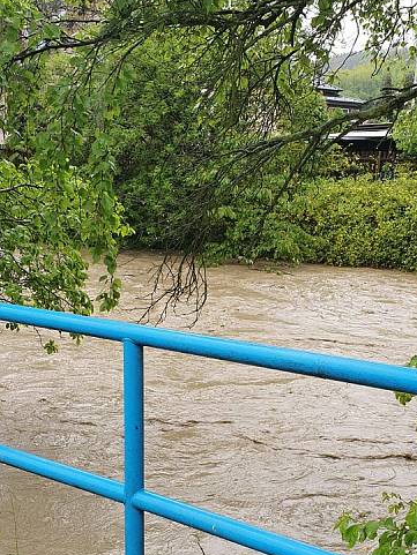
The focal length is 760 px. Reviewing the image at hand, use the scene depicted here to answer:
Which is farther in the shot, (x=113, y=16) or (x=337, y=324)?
(x=337, y=324)

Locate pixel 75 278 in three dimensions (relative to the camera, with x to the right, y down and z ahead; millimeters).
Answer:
(-835, 8, 4760)

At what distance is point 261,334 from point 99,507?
5714mm

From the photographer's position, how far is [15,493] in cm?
527

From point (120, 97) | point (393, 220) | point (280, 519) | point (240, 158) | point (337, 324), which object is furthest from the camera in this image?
point (393, 220)

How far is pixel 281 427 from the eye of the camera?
6973 mm

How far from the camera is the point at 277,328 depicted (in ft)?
35.9

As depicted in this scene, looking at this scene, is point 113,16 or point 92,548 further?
point 92,548

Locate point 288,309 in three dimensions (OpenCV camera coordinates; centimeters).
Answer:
(129, 53, 1235)

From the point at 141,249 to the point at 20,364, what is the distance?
9147 mm

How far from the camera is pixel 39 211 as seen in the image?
4452 mm

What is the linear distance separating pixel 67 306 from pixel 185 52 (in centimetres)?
168

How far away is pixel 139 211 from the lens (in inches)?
643

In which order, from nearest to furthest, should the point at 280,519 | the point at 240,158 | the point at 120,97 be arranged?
the point at 120,97, the point at 240,158, the point at 280,519

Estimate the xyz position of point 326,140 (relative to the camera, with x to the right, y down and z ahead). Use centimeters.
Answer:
(64, -75, 427)

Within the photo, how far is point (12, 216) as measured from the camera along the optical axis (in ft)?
14.5

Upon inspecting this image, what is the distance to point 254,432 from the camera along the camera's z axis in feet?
22.5

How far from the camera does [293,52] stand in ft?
14.1

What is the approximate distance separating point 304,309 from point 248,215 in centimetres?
216

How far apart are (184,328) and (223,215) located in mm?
6670

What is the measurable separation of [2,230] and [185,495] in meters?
2.38

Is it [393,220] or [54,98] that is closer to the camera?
[54,98]

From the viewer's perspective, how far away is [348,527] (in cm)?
183
